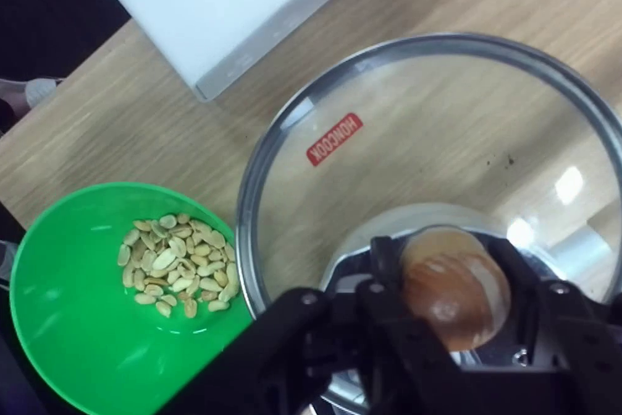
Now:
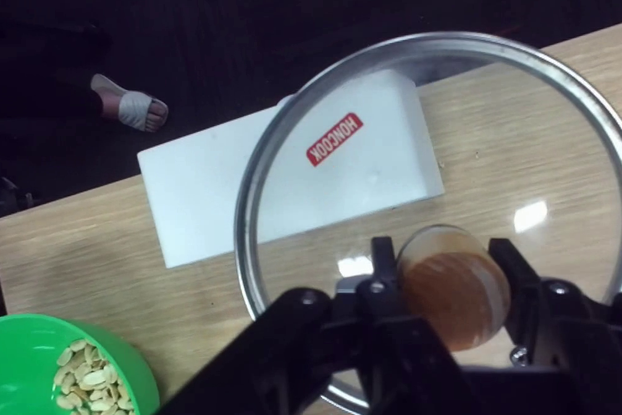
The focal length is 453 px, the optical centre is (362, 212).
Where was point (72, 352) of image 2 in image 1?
[129, 247]
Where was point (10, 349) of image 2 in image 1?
[67, 255]
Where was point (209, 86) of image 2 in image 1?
hidden
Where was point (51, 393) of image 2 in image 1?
[127, 296]
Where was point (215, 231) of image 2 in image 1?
[227, 18]
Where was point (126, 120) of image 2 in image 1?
hidden
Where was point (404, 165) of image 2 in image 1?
out of view
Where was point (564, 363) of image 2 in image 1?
on the gripper
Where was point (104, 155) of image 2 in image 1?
hidden
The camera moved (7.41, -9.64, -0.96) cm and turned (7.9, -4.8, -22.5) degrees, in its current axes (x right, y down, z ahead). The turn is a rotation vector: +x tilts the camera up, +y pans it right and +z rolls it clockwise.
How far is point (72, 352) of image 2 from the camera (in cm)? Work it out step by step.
Same point in image 1: (129, 247)
Lens distortion: small
With the camera's turn undone = (129, 247) rotated by (-7.9, 4.8, 22.5) degrees = (165, 224)
Disparity in y = 224 - 352 = -128 px
Pixels from centre = 224 - 212 = 12 px
Depth = (focal length × move down - pixels from centre × move ahead) / disparity = (453 × (-9.64) - 12 × (-0.96)) / (-128) = (-4366.92 - (-11.52)) / (-128) = -4355.4 / (-128) = 34.0 cm
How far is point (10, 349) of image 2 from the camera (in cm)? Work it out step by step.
Same point in image 1: (67, 255)
Lens distortion: small
With the camera's turn undone = (67, 255) rotated by (-7.9, 4.8, 22.5) degrees = (110, 209)
Disparity in y = 209 - 349 = -140 px
Pixels from centre = 209 - 212 = -3 px
Depth = (focal length × move down - pixels from centre × move ahead) / disparity = (453 × (-9.64) - (-3) × (-0.96)) / (-140) = (-4366.92 - 2.88) / (-140) = -4369.8 / (-140) = 31.2 cm
